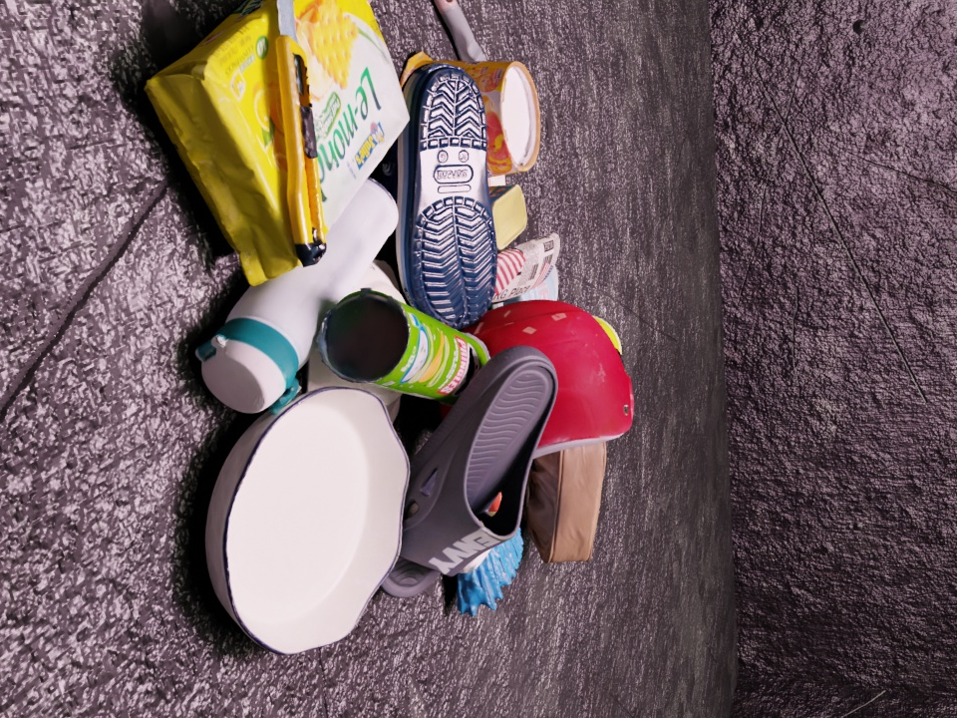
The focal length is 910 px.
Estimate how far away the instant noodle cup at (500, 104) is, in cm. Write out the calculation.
Opposite edges: (418, 52), (531, 168)
True span parallel to the image plane ~ 16.6 cm
Span in the image = sqrt((531 - 418)**2 + (168 - 52)**2) = 162 px
Depth = focal length * true span / span in the image = 910 * 16.6 / 162 = 93.2 cm
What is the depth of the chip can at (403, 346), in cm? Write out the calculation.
Opposite edges: (324, 317), (467, 383)
True span parallel to the image plane ~ 13.1 cm
Span in the image = sqrt((467 - 324)**2 + (383 - 317)**2) = 157 px
Depth = focal length * true span / span in the image = 910 * 13.1 / 157 = 75.9 cm
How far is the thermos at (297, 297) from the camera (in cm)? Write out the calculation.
Opposite edges: (389, 192), (216, 398)
True span parallel to the image plane ~ 20.6 cm
Span in the image = sqrt((389 - 216)**2 + (398 - 192)**2) = 269 px
Depth = focal length * true span / span in the image = 910 * 20.6 / 269 = 69.7 cm
